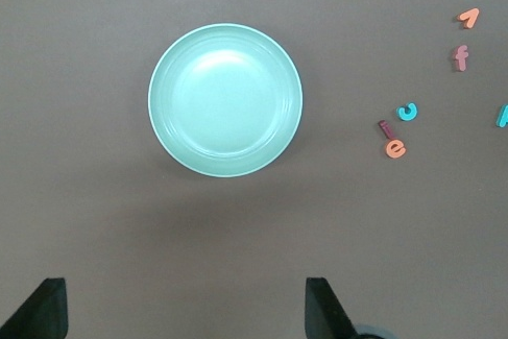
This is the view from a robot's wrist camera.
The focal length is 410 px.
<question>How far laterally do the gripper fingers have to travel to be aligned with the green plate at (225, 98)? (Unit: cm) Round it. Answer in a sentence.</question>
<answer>It's 3 centimetres to the right.</answer>
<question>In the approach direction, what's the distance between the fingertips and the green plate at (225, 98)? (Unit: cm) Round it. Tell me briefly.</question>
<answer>38 centimetres more.</answer>
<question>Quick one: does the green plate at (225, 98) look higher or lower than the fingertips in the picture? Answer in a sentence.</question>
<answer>The green plate at (225, 98) is higher in the picture.</answer>
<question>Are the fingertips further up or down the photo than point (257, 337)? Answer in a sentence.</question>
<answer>In the photo, the fingertips appear further up.</answer>
